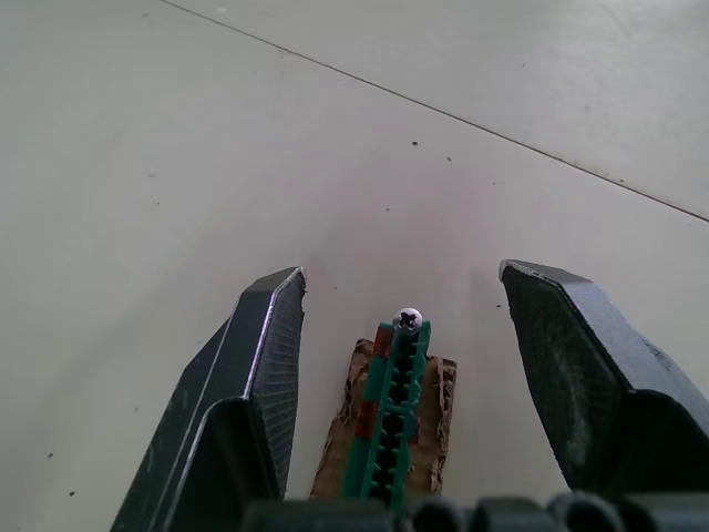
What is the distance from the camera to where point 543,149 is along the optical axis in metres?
0.141

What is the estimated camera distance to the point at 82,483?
86 millimetres

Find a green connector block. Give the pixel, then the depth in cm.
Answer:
(389, 415), 8.5 cm

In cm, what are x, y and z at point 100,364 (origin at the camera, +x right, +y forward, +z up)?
(-6.0, 10.1, -2.3)

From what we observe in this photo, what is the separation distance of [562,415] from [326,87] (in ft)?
0.439

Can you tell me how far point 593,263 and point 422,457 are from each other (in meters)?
0.067

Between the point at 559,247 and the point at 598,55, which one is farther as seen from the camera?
the point at 598,55

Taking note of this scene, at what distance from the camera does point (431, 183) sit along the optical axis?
0.133m

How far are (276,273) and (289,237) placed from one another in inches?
0.57

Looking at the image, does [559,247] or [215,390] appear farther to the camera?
[559,247]

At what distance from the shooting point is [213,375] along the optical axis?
0.208ft

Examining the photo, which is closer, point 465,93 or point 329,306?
point 329,306

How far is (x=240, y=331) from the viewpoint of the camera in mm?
71

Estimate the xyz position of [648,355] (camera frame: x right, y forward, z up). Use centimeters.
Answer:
(4.2, 6.1, -1.3)

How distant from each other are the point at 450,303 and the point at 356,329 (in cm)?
2.4

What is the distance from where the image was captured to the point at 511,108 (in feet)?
0.502

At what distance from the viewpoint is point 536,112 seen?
15.1 centimetres

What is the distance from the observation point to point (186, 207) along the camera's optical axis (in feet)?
0.420
